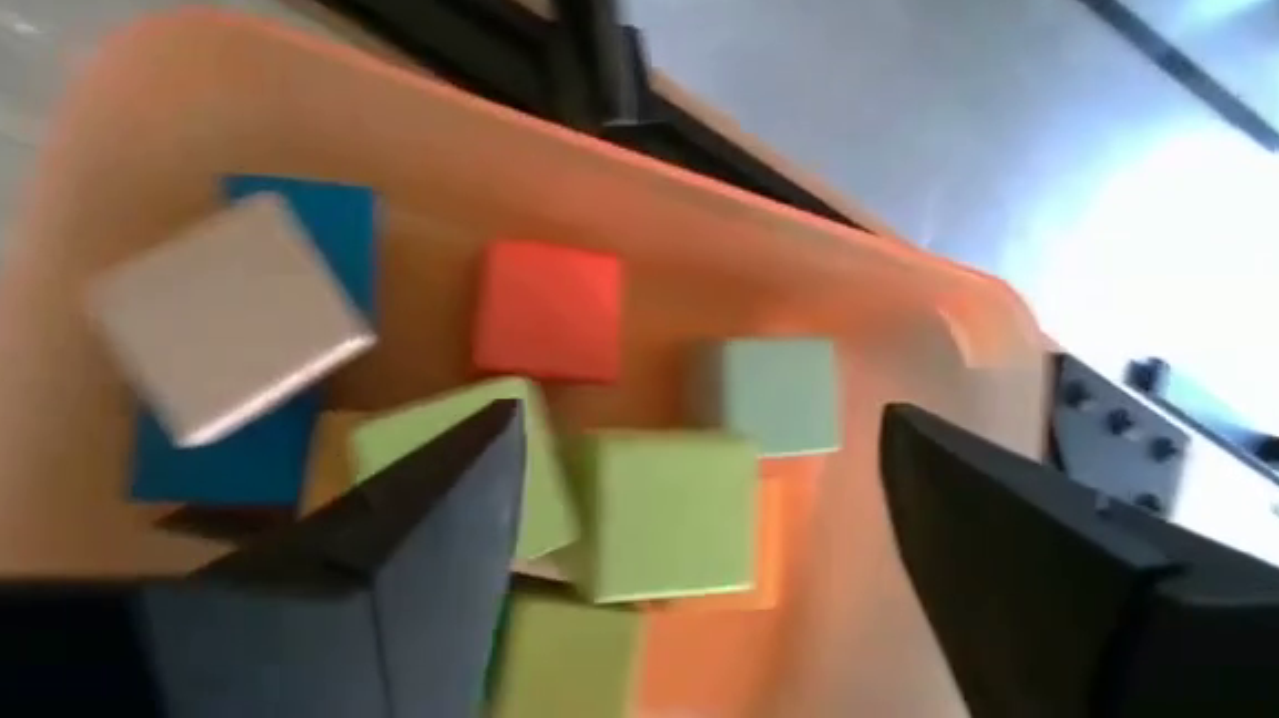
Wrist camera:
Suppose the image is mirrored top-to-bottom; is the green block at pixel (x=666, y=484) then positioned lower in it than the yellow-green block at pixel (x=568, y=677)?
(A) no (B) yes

(B)

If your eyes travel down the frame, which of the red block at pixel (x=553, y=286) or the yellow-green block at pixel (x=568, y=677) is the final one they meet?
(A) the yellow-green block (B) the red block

(A)

